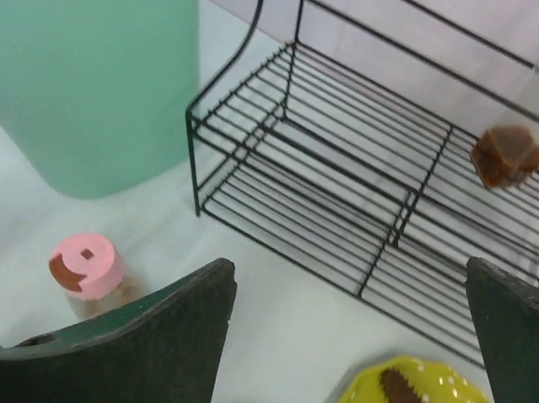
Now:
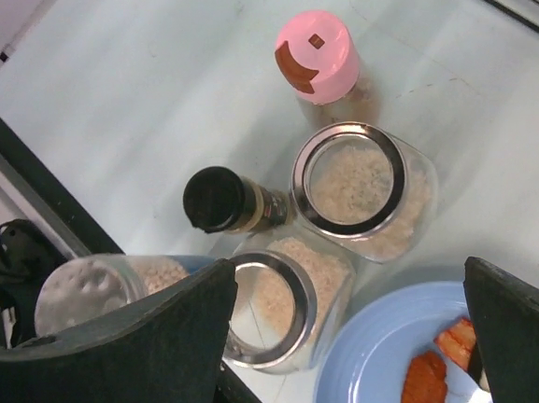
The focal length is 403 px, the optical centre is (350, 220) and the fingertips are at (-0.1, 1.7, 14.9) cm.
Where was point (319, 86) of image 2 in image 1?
[87, 286]
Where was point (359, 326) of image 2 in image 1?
out of view
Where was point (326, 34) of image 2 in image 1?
[96, 249]
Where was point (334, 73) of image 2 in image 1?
[101, 276]
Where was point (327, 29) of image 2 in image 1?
[97, 246]
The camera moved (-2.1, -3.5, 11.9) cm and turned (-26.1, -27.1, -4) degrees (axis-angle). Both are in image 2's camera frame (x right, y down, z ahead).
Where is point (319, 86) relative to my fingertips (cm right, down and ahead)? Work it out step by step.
Match in image 1: (87, 286)
Lens distortion: small, but the shift is too small to rely on once the turn is undone
Estimated depth ≈ 24.0 cm
Right of the camera = (x - centre x) · depth / focal length = (319 - 350) · 24.0 / 403 = -1.8 cm
Down from the camera = (y - centre y) · depth / focal length = (86 - 220) · 24.0 / 403 = -8.0 cm
From the fingertips = (right, down, depth) - fingertips = (-1.8, -8.0, 24.0) - (-0.1, 1.7, 14.9) = (-1.7, -9.7, 9.1) cm
If I closed now, would that point be between the fingertips? no
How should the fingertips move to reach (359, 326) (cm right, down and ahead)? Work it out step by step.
Match in image 1: out of view, so can't triangulate
Estimated depth ≈ 30.8 cm
Right of the camera = (x - centre x) · depth / focal length = (359 - 350) · 30.8 / 403 = 0.7 cm
Down from the camera = (y - centre y) · depth / focal length = (326 - 220) · 30.8 / 403 = 8.1 cm
From the fingertips = (right, down, depth) - fingertips = (0.7, 8.1, 30.8) - (-0.1, 1.7, 14.9) = (0.8, 6.4, 15.9) cm
If I closed now, would that point be between the fingertips? no
